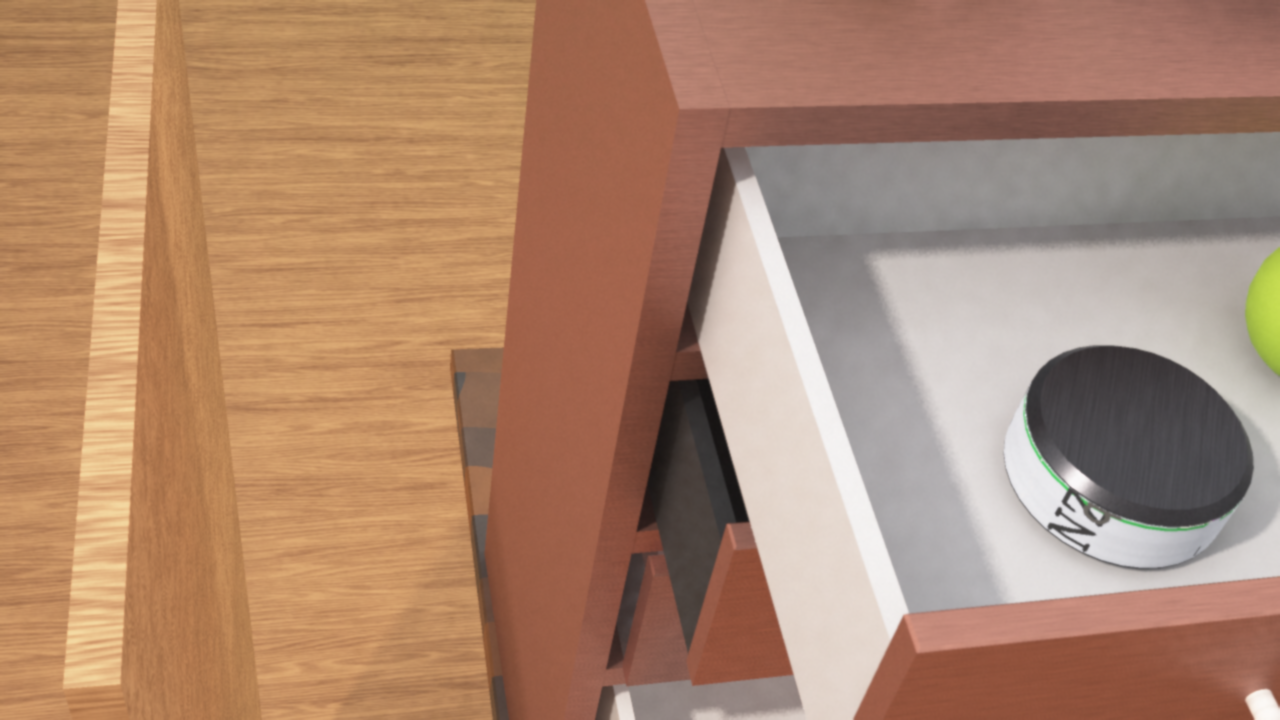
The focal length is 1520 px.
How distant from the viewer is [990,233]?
667 mm

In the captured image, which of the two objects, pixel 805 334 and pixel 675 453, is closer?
pixel 805 334

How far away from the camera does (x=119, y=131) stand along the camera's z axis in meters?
0.755

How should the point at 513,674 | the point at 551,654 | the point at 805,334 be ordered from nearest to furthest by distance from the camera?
the point at 805,334, the point at 551,654, the point at 513,674

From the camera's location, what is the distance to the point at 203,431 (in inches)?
40.30

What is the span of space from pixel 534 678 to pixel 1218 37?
0.542 m

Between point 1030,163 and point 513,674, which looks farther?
point 513,674

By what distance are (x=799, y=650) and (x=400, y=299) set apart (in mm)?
2094

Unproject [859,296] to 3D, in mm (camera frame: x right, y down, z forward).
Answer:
(91, -26, 630)

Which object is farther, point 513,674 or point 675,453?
point 513,674

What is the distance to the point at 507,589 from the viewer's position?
101.5cm

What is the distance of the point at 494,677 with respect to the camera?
3.509ft

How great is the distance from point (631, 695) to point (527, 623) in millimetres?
78

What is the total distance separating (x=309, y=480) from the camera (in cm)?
227.0

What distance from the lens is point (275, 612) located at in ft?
6.937

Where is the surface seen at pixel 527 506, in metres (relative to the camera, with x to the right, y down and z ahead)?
(-0.067, 0.087, 0.901)

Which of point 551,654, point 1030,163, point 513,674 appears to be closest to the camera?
point 1030,163

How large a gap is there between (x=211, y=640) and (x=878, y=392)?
0.588 metres

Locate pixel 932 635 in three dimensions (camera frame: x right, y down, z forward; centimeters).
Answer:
(7.8, 7.3, 40.2)

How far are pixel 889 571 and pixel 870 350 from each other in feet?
0.607

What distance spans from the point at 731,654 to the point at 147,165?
14.63 inches

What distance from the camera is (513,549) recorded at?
0.974m

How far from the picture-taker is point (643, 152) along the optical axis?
0.558 metres
